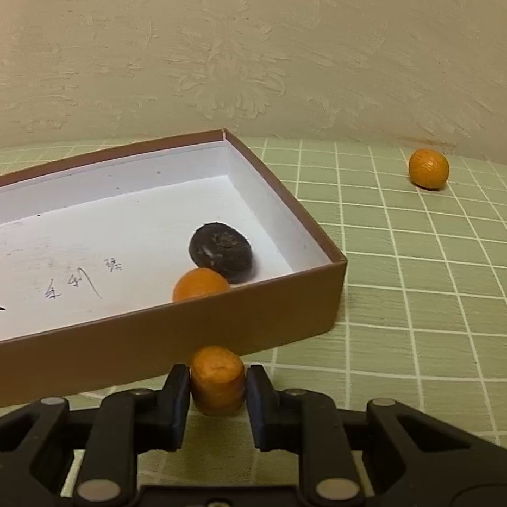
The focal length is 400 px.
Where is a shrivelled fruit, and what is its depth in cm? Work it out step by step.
Position in the image: (218, 246)
Opposite edges: (193, 236), (253, 265)
Apparent size = √((253 − 193)² + (265 − 236)²) = 67 px
Physical size ≈ 4.0 cm
Depth = focal length × physical size ÷ apparent size = 400 × 4.0 ÷ 67 = 23.9 cm
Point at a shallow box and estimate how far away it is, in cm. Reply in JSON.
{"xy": [46, 274], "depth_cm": 26.5}
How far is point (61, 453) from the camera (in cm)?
8.2
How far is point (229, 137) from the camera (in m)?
0.333
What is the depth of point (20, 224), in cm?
32.5
